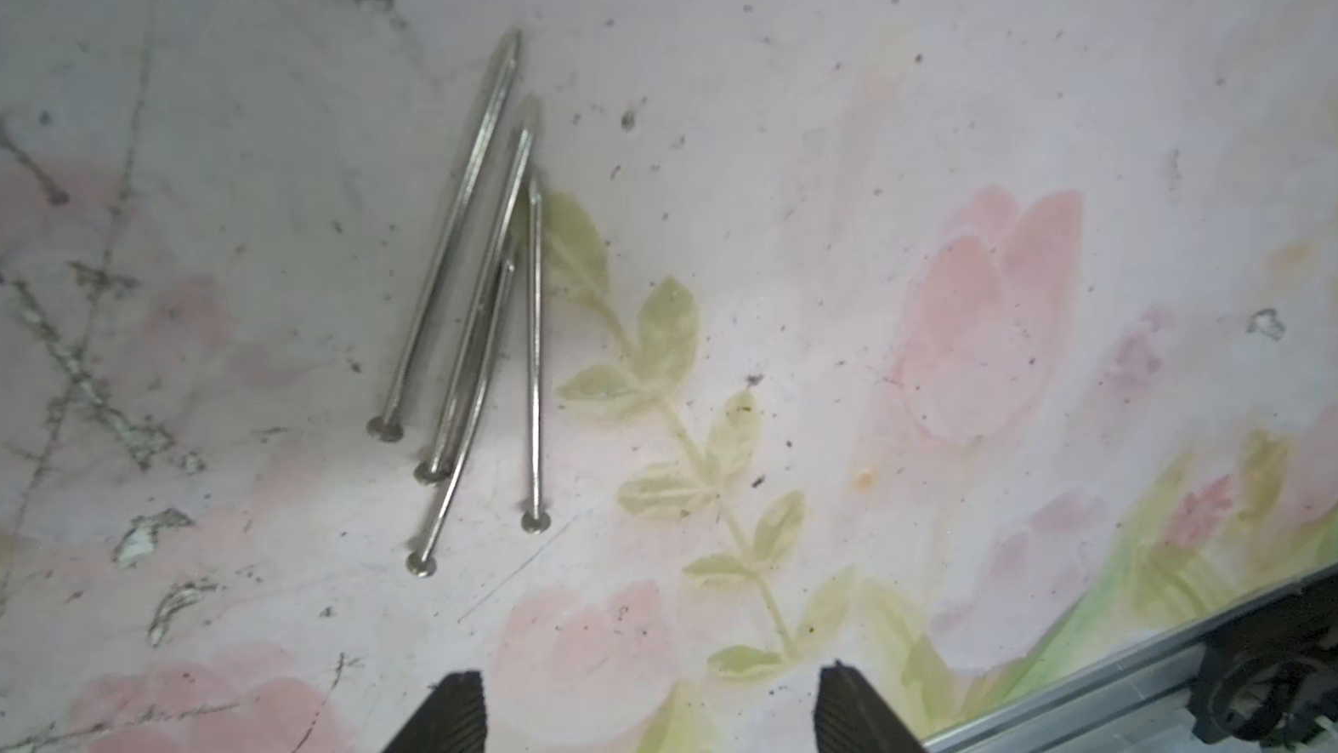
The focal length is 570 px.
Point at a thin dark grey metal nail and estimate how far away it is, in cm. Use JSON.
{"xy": [432, 471], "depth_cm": 12.5}
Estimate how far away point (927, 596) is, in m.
0.189
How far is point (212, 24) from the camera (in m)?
0.087
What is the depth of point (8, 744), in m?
0.130
